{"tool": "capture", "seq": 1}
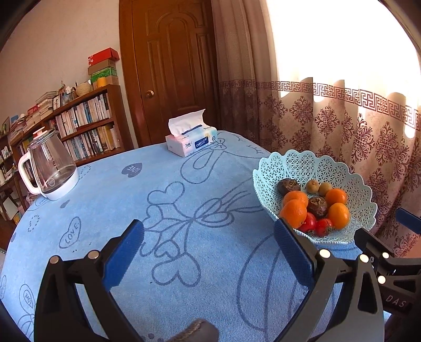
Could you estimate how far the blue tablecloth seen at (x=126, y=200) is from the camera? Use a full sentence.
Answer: From where the picture was taken, the blue tablecloth seen at (x=126, y=200) is about 0.293 meters away.
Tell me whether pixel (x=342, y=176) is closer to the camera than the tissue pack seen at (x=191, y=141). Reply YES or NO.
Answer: YES
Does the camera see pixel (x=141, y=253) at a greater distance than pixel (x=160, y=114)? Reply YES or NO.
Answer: NO
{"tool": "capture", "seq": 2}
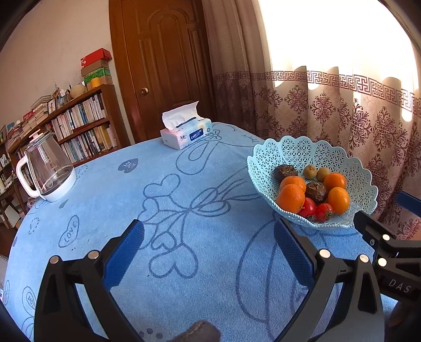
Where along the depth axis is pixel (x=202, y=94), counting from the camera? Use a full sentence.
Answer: The depth of pixel (x=202, y=94) is 1.291 meters.
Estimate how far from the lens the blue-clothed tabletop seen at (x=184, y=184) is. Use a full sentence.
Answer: The blue-clothed tabletop seen at (x=184, y=184) has a depth from the camera of 0.294 meters.
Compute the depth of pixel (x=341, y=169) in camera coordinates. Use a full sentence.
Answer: Pixel (x=341, y=169) is at a depth of 0.222 meters.
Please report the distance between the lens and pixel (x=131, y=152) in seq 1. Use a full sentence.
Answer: The camera is separated from pixel (x=131, y=152) in seq 1 by 0.495 meters.
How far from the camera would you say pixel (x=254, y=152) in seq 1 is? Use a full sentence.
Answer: The distance between the camera and pixel (x=254, y=152) in seq 1 comes out to 0.401 meters.
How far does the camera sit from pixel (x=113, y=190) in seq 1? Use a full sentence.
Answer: The camera sees pixel (x=113, y=190) in seq 1 at a depth of 0.325 meters.
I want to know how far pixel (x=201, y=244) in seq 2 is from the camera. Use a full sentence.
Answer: Pixel (x=201, y=244) in seq 2 lies at roughly 0.188 meters from the camera.
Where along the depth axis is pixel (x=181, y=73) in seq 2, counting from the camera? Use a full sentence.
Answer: The range from the camera to pixel (x=181, y=73) in seq 2 is 1.166 meters.
